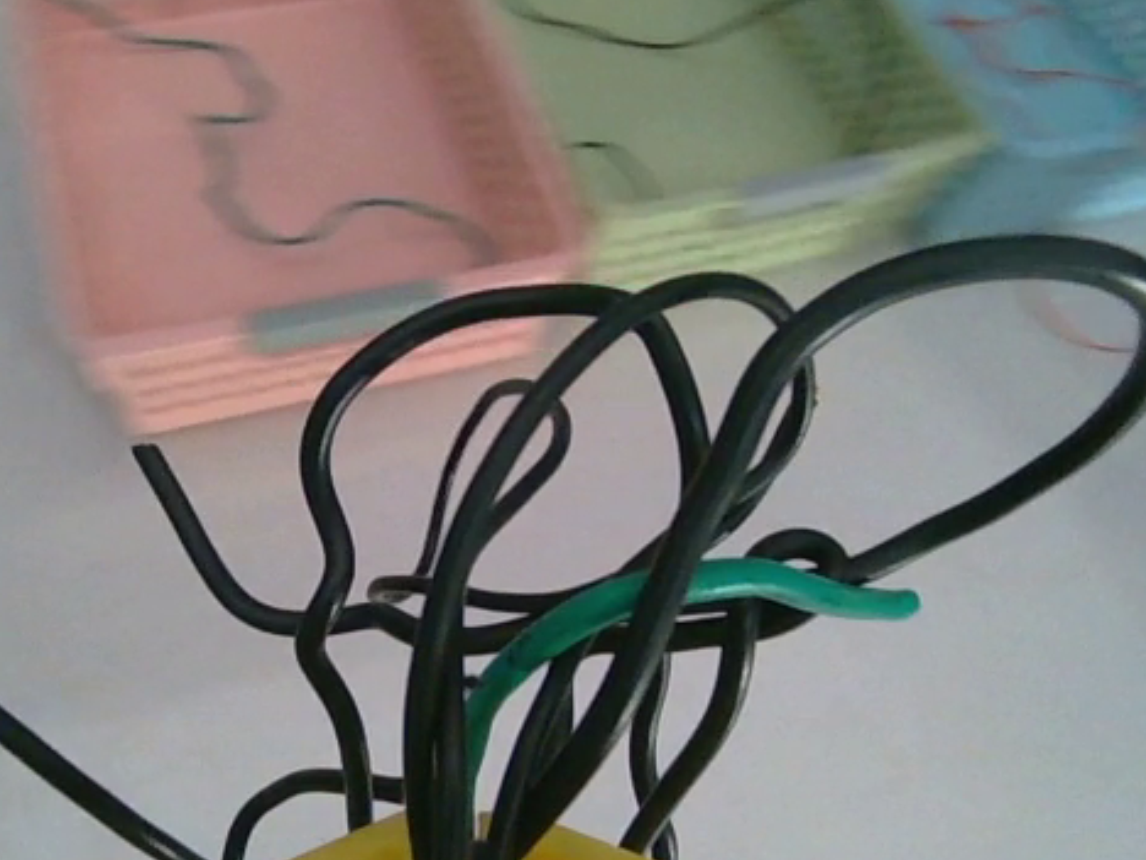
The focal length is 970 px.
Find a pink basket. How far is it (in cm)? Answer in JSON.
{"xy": [380, 15], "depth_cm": 55.4}
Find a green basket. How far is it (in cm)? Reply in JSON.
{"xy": [782, 143], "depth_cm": 53.8}
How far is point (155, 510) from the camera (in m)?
0.416
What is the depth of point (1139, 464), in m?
0.472
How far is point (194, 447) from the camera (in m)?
0.431
